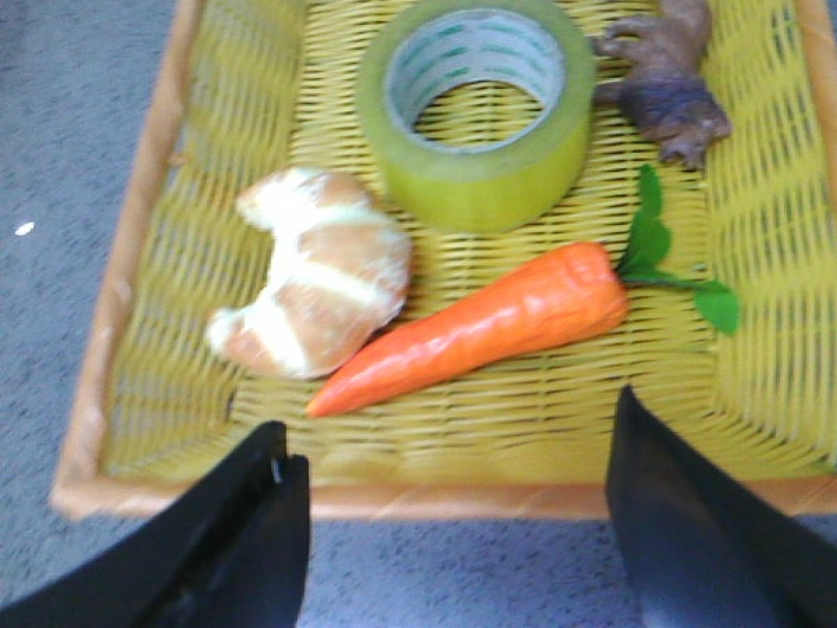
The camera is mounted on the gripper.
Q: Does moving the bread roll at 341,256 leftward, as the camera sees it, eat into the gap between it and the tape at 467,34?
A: no
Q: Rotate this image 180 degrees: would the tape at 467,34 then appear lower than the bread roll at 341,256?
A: yes
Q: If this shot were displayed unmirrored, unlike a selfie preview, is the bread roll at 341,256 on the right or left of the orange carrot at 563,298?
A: left
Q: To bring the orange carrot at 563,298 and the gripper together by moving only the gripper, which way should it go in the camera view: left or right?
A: right
